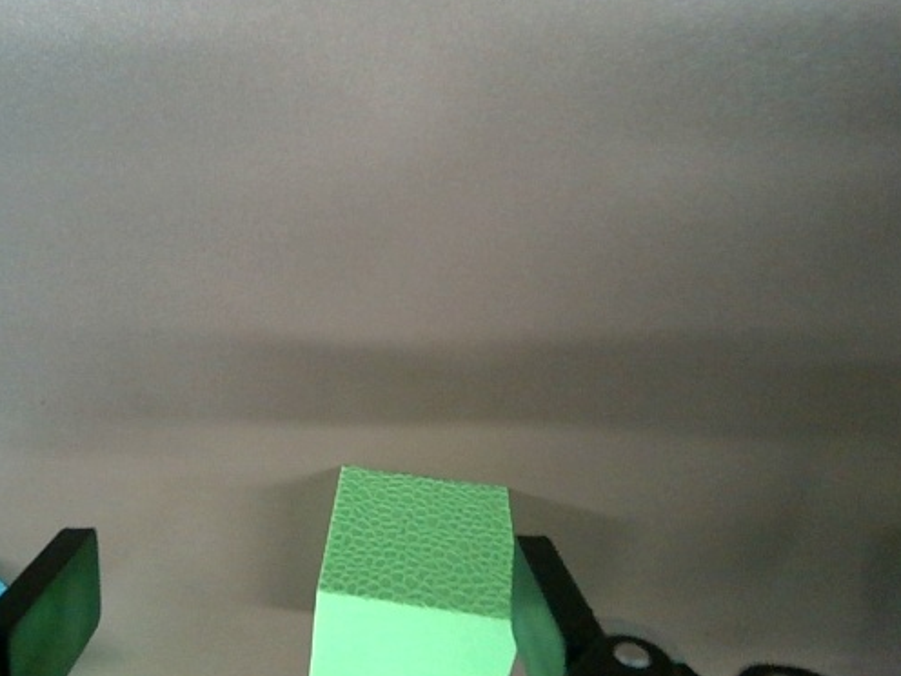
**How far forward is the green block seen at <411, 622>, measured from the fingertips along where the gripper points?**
1.5 in

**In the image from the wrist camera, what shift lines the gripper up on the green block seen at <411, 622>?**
right by 1.1 in, down by 1.3 in

